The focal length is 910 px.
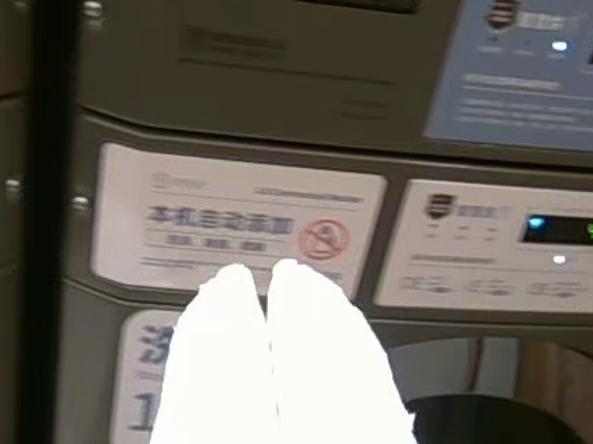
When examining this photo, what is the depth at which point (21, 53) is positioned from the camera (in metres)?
0.591

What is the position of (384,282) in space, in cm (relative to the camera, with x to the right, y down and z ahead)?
(6.2, 4.5, 68.2)

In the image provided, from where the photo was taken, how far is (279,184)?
24.64 inches

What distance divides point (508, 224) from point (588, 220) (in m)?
0.063

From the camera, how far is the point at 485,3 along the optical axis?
590 mm

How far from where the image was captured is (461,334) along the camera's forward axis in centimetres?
72.5

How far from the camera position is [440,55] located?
23.66 inches

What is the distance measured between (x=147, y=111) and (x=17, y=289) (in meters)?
0.192

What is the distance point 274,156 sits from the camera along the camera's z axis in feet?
2.016

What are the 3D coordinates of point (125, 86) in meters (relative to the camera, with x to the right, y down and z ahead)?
(-0.110, -0.085, 0.583)

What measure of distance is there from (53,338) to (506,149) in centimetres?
36.3

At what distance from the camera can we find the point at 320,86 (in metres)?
0.596

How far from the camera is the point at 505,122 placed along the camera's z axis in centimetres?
63.6

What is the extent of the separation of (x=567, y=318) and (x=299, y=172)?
0.872ft

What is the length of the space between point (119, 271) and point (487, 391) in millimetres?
334

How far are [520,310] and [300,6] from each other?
0.303 m

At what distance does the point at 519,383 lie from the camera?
0.780 meters

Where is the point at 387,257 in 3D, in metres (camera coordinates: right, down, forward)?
(0.063, 0.027, 0.671)
